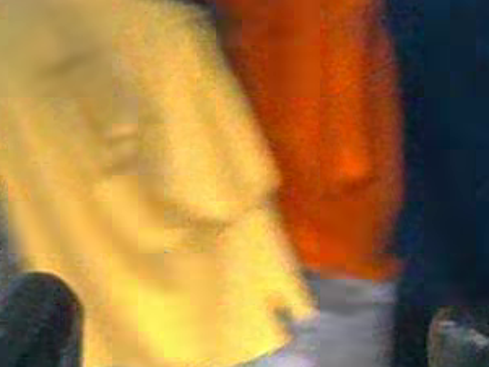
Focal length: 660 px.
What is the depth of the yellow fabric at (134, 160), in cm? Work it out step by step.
True span ≈ 37.8 cm
Edge pixels: (9, 224), (246, 105)
Span in the image = sqrt((246 - 9)^2 + (224 - 105)^2) = 265 px
Depth = focal length * true span / span in the image = 660 * 37.8 / 265 = 94.1 cm
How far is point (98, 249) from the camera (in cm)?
93.5
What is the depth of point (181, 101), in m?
0.83
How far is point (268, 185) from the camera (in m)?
0.89
